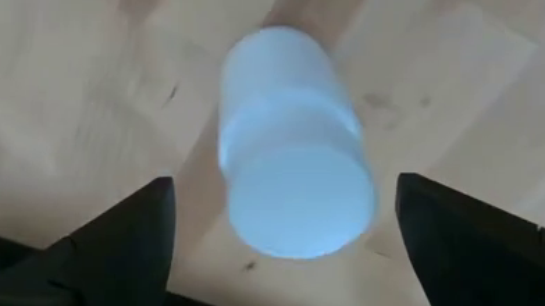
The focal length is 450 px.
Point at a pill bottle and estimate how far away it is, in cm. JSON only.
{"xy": [289, 145], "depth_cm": 10.3}
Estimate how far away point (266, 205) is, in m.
0.107
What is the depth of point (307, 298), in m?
0.231
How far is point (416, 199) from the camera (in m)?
0.096
